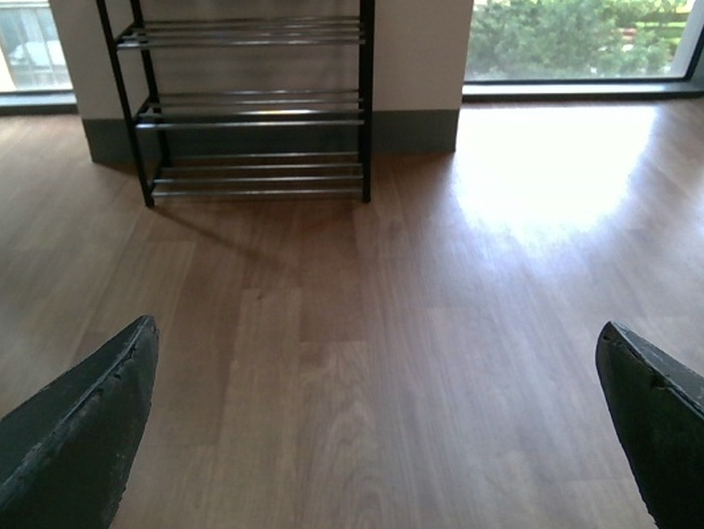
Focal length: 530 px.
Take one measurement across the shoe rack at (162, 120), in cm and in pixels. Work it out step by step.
True size ~ 51.4 cm
Opposite edges: (109, 53), (372, 48)
Size in pixels = sqrt((372 - 109)**2 + (53 - 48)**2) = 263 px
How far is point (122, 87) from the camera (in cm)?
106.4
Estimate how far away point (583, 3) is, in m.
1.508
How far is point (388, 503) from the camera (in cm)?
60.1
